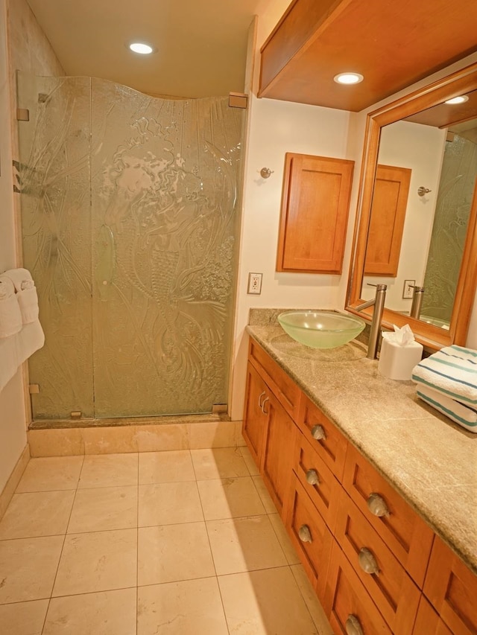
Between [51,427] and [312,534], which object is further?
[51,427]

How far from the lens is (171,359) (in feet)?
7.72

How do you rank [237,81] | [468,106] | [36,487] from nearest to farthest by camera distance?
[468,106]
[36,487]
[237,81]

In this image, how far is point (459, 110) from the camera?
142 centimetres

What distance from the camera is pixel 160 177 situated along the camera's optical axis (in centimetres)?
212

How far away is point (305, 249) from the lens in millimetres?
2189

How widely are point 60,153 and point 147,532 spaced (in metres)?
1.94

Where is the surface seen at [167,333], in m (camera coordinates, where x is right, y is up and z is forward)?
(-0.43, -0.10, 2.31)

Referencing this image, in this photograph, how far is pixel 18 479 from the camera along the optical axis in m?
2.01

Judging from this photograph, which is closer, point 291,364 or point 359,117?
point 291,364

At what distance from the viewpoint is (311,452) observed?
4.61 ft

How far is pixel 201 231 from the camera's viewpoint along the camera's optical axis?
2.22 m

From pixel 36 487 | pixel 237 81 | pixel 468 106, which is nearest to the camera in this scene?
pixel 468 106

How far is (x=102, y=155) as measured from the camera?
2.04m

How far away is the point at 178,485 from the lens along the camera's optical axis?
208 cm

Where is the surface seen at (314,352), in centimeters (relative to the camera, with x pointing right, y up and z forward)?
(36, -16, 179)

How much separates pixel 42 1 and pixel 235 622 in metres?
2.89

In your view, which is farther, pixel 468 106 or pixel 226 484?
pixel 226 484

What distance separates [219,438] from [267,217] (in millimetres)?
1402

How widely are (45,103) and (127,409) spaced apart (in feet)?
5.71

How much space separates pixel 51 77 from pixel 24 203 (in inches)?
25.5

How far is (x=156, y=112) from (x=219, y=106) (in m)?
0.35

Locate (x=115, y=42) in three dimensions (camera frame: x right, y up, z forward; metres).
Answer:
(-0.73, 1.64, 2.27)
